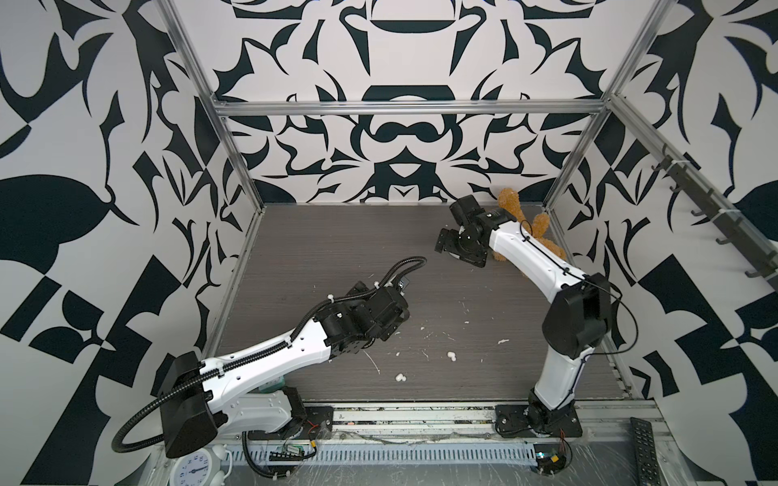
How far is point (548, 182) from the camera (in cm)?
122.0
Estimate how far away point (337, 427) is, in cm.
75.4
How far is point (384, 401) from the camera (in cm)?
80.1
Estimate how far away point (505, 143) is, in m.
1.083
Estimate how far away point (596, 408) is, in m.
0.795
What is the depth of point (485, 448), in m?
0.725
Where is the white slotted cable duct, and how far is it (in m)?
(323, 453), 0.719 m
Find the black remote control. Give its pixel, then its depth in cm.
(648, 474), 68.6 cm
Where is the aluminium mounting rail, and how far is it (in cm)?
(378, 420), 76.7 cm
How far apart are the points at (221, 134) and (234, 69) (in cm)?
22.2
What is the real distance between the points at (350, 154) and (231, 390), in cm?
86.2
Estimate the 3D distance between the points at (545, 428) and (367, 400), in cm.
42.2
